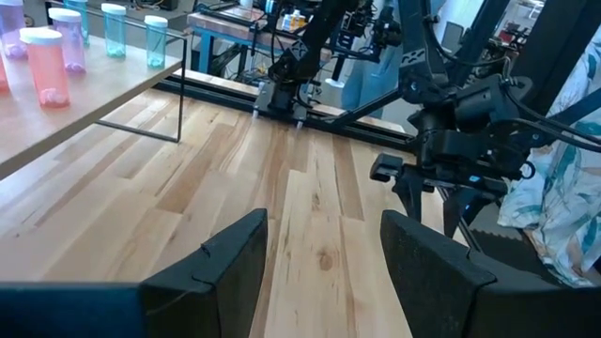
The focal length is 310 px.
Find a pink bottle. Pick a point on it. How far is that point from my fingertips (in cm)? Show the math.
Where the fingertips would meet: pixel (330, 224), depth ≈ 11.0 cm
Pink bottle: pixel (42, 38), depth ≈ 24.7 cm
Ahead = object depth − fingertip depth = 24.7 − 11.0 = 13.7 cm
Right of the fingertips ≈ -22.4 cm
Down from the fingertips ≈ -12.8 cm
Total distance = √(ahead² + right² + down²) = √(13.7² + (-22.4)² + (-12.8)²) = 29.2 cm
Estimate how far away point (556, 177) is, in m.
2.09
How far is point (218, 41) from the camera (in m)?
1.75
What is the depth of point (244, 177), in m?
0.51
